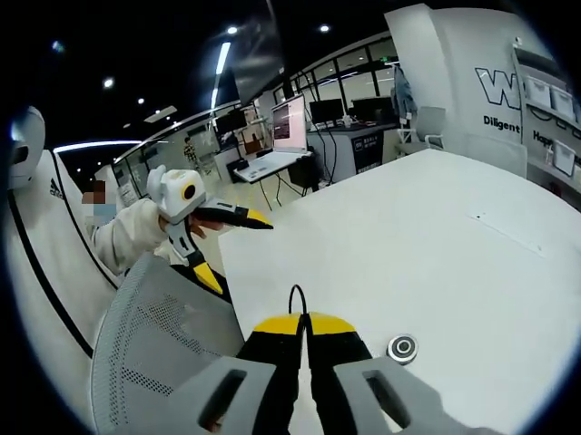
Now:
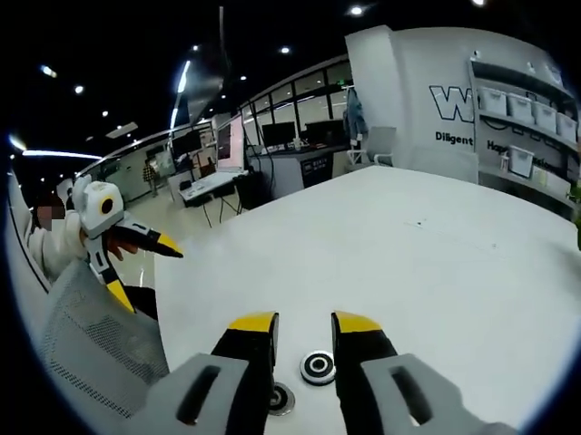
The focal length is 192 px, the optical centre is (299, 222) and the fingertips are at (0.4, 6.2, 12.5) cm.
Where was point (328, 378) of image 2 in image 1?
[410, 358]
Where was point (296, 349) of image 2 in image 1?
[382, 332]
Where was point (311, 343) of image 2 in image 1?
[395, 326]
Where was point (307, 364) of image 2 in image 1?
[394, 346]
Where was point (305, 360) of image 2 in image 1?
[392, 342]
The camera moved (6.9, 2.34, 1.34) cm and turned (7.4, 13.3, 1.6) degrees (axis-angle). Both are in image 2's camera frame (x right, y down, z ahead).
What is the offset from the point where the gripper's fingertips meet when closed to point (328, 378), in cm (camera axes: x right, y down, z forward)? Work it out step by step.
In image 1: (410, 358)
Lens distortion: too large to triangulate
Estimated depth: about 15.1 cm
Right of the camera: about 3.0 cm
Down from the camera: about 16.4 cm
From the fingertips = (right, down, depth) - fingertips = (3.0, 16.4, 15.1) - (0.4, 6.2, 12.5) = (2.6, 10.2, 2.6) cm
Between the fingers? no
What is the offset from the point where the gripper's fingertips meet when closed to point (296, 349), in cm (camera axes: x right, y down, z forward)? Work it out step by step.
In image 1: (382, 332)
Lens distortion: too large to triangulate
Estimated depth: about 20.4 cm
Right of the camera: about -0.5 cm
Down from the camera: about 16.0 cm
From the fingertips = (right, down, depth) - fingertips = (-0.5, 16.0, 20.4) - (0.4, 6.2, 12.5) = (-0.9, 9.8, 7.9) cm
Between the fingers? no
